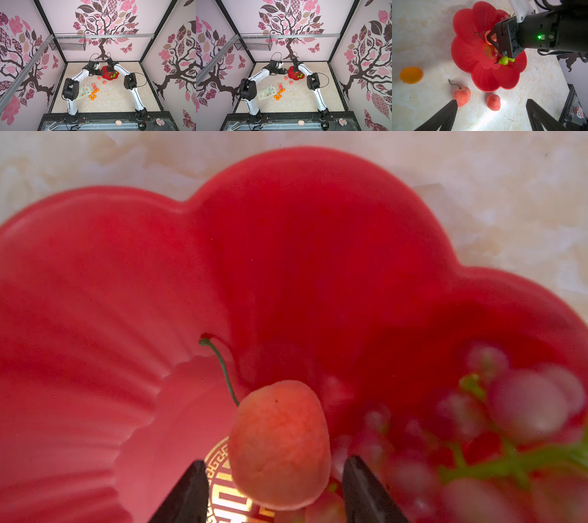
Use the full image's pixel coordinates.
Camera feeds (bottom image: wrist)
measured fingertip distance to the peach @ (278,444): 0.3 inches.
